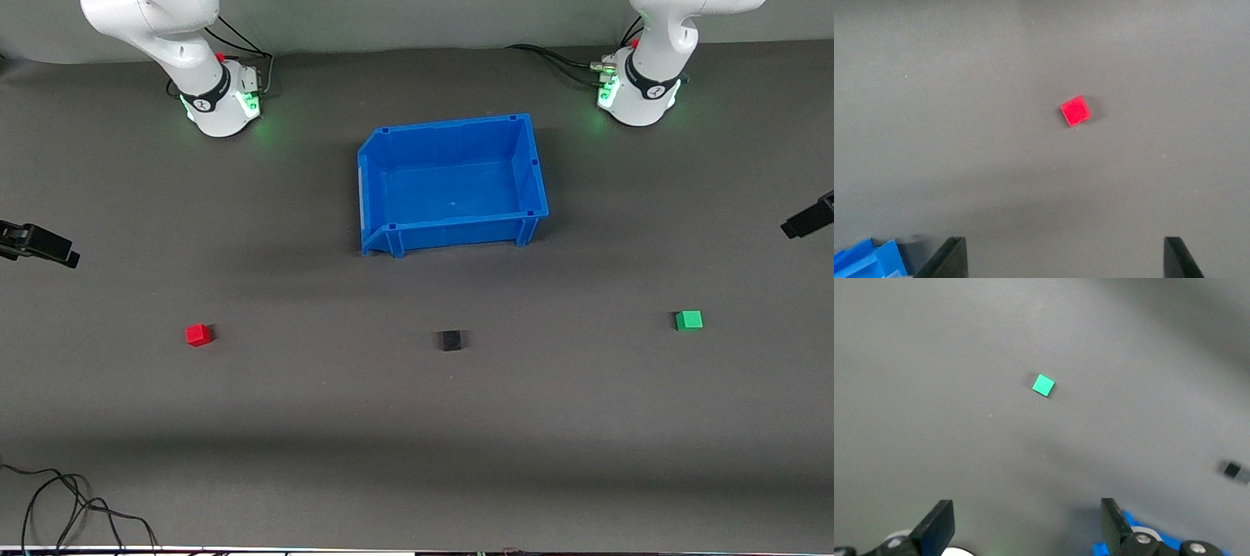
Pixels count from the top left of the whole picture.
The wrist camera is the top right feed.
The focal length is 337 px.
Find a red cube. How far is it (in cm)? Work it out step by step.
Position in the image: (1075, 110)
Endpoints: (1064, 117), (1088, 105)
Size in pixels = sqrt((1088 - 1064)**2 + (117 - 105)**2) = 27 px
True size ~ 4.4 cm
Depth = focal length * true size / size in pixels = 337 * 4.4 / 27 = 54.9 cm
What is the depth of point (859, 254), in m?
0.578
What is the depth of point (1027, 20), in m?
0.535
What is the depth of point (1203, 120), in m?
0.560
